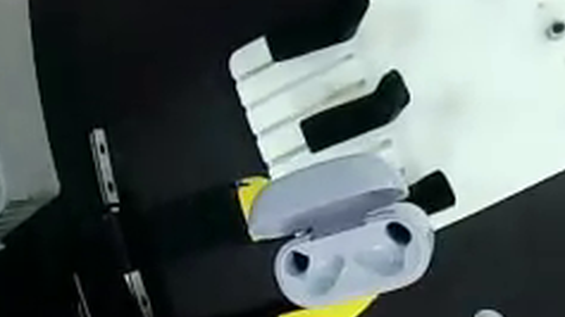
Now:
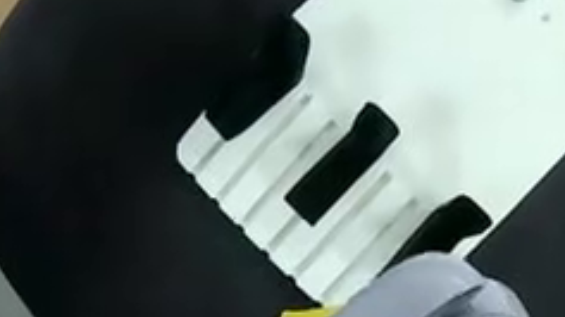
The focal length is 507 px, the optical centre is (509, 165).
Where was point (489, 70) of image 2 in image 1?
[505, 86]
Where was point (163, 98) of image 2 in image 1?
[232, 14]
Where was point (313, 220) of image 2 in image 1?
[315, 150]
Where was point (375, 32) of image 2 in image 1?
[424, 23]
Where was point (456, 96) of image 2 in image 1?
[470, 97]
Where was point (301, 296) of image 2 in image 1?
hidden
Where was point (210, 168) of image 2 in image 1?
[252, 81]
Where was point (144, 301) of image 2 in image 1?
[150, 168]
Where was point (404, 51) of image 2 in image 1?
[441, 46]
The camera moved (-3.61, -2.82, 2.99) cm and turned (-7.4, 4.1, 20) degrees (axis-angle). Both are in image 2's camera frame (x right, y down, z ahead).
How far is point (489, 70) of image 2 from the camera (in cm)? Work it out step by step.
In image 1: (505, 86)
Lens distortion: small
Without the rotation = (505, 86) rotated by (7.4, -4.1, -20) degrees = (429, 31)
Parallax in x = 429 - 489 = -60 px
Pixels from centre = 429 - 509 = -80 px
Depth = (focal length * move right - pixels from centre * move ahead) / parallax = (507 * (-3.61) - (-80) * 2.99) / (-60) = (-1830.27 - (-239.2)) / (-60) = -1591.07 / (-60) = 26.5 cm
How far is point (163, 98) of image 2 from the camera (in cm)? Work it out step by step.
In image 1: (232, 14)
Lens distortion: too large to triangulate
Estimated depth ≈ 24.0 cm
